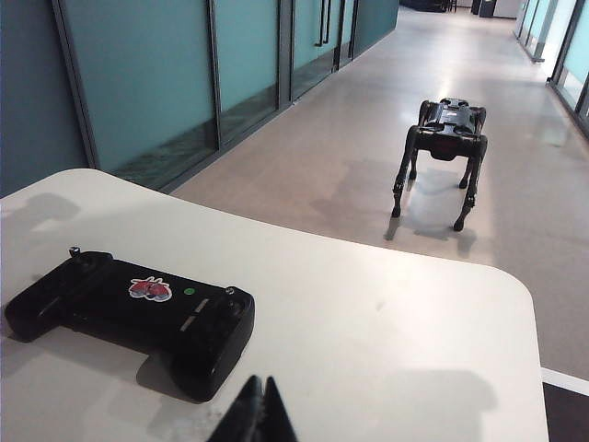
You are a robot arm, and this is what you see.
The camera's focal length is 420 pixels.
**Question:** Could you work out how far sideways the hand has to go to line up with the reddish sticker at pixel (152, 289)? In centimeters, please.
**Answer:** Roughly 14.7cm to the left for the reddish sticker at pixel (152, 289).

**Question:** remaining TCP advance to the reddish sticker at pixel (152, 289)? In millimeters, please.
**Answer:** 262mm in the pointing direction.

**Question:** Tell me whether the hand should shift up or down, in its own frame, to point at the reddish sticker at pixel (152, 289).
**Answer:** To aim directly at the reddish sticker at pixel (152, 289), the end effector must shift, in its own frame, down.

